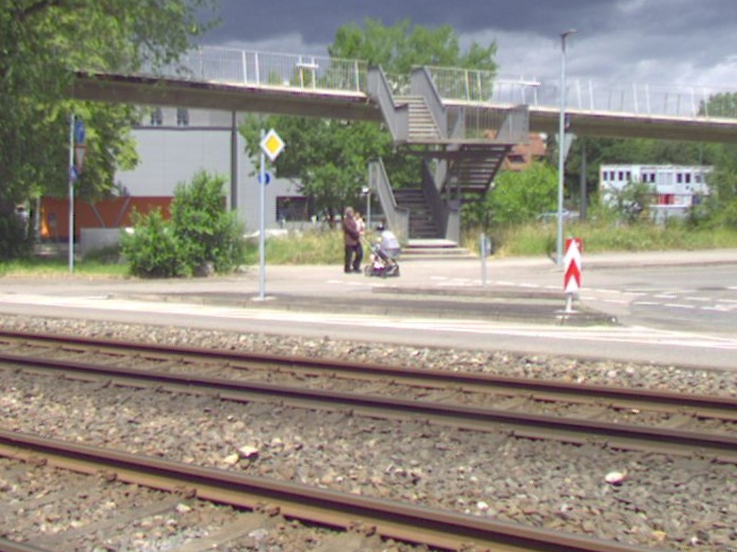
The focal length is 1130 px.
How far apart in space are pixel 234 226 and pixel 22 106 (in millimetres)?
6874

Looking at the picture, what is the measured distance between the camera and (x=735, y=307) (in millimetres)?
21275

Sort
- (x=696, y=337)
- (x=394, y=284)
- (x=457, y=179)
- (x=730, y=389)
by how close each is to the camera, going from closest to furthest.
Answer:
(x=730, y=389)
(x=696, y=337)
(x=394, y=284)
(x=457, y=179)

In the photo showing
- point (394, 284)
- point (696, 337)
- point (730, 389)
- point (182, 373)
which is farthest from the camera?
point (394, 284)

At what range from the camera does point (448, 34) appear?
223 feet

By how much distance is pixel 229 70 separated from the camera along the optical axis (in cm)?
3781

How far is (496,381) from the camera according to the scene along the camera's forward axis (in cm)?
923

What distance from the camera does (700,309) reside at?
2069 cm

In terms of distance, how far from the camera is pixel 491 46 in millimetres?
68202

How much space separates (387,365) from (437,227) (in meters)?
25.3

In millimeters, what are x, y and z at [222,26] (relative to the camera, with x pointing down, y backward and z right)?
(-7226, -32942, -4351)

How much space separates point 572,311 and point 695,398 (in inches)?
365

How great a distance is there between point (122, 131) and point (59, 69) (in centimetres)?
2529

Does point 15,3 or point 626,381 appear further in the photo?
point 15,3

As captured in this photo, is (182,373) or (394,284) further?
(394,284)

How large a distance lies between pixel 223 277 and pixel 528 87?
15.8m

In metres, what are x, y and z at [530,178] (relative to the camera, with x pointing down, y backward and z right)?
(-4.73, -56.17, 7.84)

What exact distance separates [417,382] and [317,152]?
56134 millimetres

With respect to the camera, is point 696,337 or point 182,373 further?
point 696,337

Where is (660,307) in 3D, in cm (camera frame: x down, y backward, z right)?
(51, -2058, 511)

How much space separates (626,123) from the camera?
131ft

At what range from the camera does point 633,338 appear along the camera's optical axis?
14210 millimetres

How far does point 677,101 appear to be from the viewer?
144 ft
